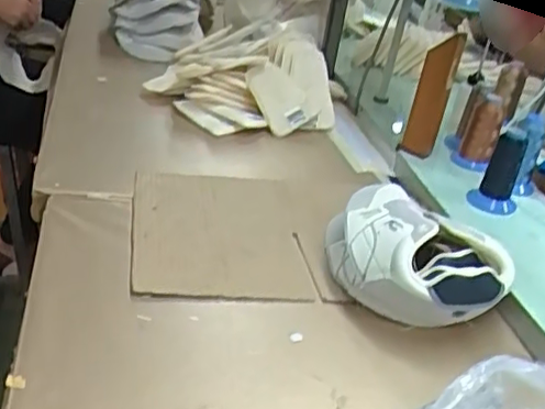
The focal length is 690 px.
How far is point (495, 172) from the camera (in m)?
0.956
